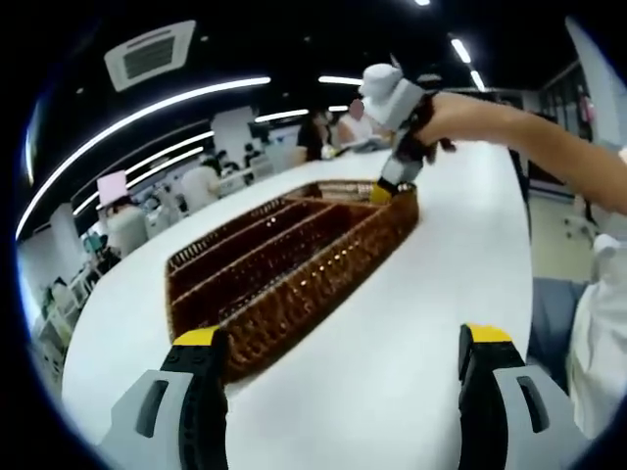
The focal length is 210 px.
Tell me: pixel [265, 214] or the round white table @ [421, 294], which is nearer the camera?
The round white table @ [421, 294].

closer to camera: the basket @ [293, 284] or pixel [219, 304]?
The basket @ [293, 284] is closest.

Depth order question: does pixel [395, 312] come after pixel [282, 261] going away from the camera?
No.

How far off is pixel [282, 261] from pixel [302, 361]?
That's roughly 14.2cm.

In this image, is pixel [487, 305] over 30cm away from the camera?
No.

Need the camera-distance difference: pixel [187, 269] minus pixel [302, 361].
Roughly 10.5cm farther from the camera.

